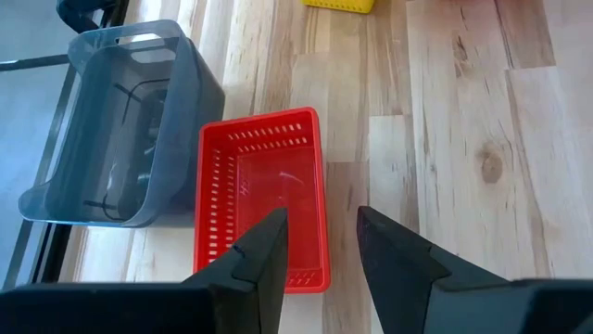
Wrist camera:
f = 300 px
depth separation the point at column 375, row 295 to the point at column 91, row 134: 239 mm
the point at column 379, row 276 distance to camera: 85 mm
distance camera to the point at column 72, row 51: 308 mm
